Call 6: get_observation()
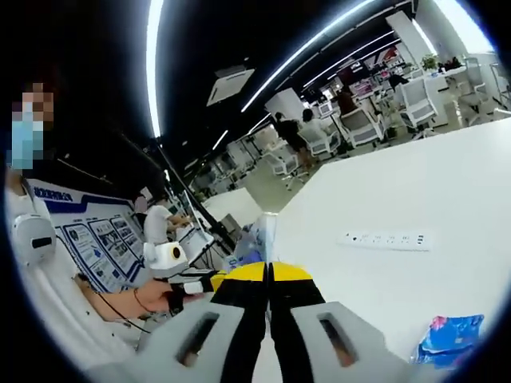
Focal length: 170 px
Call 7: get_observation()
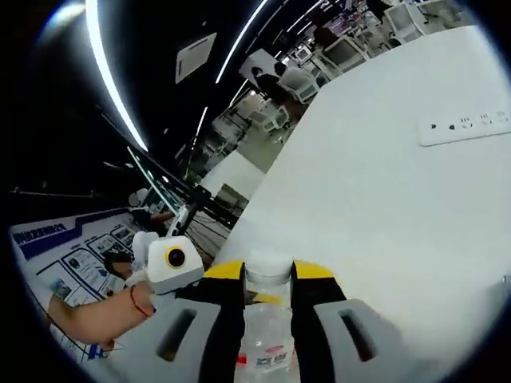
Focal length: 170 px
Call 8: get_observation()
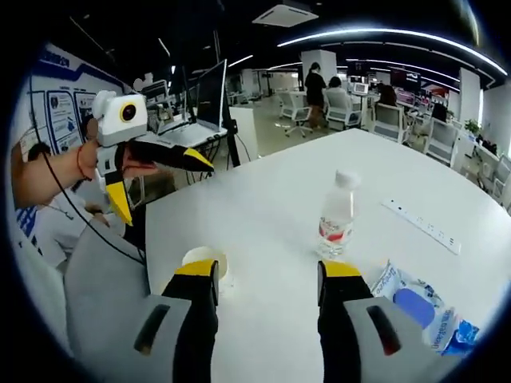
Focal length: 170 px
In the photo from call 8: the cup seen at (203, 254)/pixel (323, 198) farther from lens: pixel (323, 198)
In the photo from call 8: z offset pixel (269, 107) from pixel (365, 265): 4.45 m
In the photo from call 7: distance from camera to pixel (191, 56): 2.19 m
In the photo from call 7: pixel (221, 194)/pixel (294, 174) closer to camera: pixel (294, 174)
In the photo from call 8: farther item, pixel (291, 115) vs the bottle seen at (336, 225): pixel (291, 115)
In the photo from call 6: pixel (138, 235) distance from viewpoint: 3.38 m
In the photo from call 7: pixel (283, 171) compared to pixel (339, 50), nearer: pixel (283, 171)
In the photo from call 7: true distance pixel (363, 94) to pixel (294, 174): 0.30 m
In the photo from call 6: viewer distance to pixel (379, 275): 0.26 m
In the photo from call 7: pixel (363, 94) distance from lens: 0.35 m
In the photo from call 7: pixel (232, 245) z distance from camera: 0.42 m
